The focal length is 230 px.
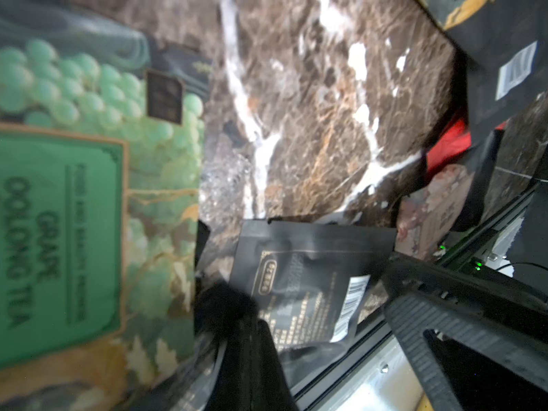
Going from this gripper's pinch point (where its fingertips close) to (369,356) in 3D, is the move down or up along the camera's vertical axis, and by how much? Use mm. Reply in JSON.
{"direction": "down", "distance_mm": 78}

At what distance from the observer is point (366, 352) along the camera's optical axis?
0.685 feet

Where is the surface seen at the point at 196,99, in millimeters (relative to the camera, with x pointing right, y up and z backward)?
(-19, 25, -55)

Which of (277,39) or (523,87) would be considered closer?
(277,39)

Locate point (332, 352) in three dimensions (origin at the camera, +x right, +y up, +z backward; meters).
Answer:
(0.030, -0.073, -0.128)

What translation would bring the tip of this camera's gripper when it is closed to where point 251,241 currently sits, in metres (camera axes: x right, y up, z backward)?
(0.000, 0.036, 0.012)

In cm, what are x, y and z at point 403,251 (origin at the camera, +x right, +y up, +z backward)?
(8.3, -2.7, -15.7)

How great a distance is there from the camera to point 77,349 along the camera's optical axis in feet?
0.14

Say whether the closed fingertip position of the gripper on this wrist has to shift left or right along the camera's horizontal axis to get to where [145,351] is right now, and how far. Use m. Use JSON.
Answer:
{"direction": "left", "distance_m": 0.022}

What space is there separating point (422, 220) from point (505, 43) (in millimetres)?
91

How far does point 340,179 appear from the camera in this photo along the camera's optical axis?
4.04 inches

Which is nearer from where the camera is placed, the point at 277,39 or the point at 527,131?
the point at 277,39

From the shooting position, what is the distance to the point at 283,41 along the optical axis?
0.210ft

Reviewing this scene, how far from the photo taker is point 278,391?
63mm

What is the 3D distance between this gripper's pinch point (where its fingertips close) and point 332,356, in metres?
0.06

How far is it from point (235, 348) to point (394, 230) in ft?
0.29

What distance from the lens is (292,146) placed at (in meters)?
0.08

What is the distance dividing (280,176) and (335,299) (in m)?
0.06

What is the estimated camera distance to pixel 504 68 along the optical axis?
129mm

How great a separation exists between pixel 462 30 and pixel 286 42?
0.09 meters

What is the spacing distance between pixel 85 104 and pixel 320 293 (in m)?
0.10

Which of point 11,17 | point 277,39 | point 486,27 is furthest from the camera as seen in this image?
point 486,27

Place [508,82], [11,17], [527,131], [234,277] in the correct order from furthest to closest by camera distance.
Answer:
1. [527,131]
2. [508,82]
3. [234,277]
4. [11,17]

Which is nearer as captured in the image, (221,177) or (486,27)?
(221,177)

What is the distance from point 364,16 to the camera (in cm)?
7.9

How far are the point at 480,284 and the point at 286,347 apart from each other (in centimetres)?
9.2

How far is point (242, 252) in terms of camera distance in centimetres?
8.3
